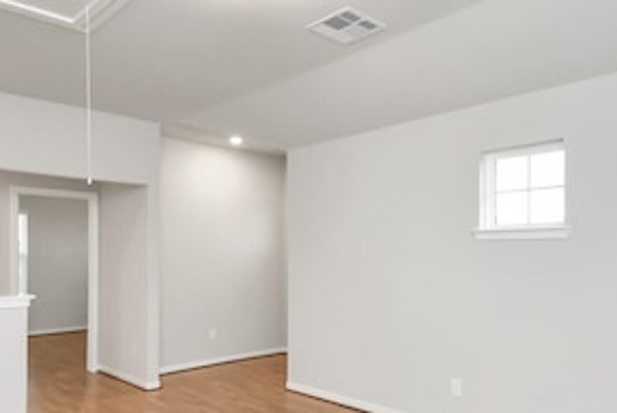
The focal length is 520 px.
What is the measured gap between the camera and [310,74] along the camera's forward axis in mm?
3837

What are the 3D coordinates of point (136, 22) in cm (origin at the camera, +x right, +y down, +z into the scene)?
(-96, -101, 308)

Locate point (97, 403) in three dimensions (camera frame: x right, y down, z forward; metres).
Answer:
(-1.93, 1.83, 4.71)

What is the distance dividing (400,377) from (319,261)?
143 cm

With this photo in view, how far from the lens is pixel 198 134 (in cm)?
594

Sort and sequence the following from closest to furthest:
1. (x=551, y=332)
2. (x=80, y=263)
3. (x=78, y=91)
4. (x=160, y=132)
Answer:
(x=551, y=332), (x=78, y=91), (x=160, y=132), (x=80, y=263)

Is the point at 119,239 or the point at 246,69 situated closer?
the point at 246,69

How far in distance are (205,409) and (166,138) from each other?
3.05 metres

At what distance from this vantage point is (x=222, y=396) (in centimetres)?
493

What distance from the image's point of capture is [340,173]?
4979 mm

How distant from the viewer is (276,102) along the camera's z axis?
4.37 metres

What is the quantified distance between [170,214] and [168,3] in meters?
3.54

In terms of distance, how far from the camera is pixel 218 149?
6.53 meters

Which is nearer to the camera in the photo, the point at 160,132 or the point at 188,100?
the point at 188,100

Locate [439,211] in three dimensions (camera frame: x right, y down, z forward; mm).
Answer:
(1046, 66, 4125)

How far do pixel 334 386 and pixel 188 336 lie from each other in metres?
2.08

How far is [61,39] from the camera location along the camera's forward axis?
3.37 metres

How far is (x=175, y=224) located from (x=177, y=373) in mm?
1695

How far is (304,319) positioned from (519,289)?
2338 millimetres

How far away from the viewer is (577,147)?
10.9 ft

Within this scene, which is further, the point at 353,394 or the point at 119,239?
the point at 119,239

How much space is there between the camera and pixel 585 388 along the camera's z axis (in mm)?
3150

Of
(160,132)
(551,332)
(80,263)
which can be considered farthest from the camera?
(80,263)
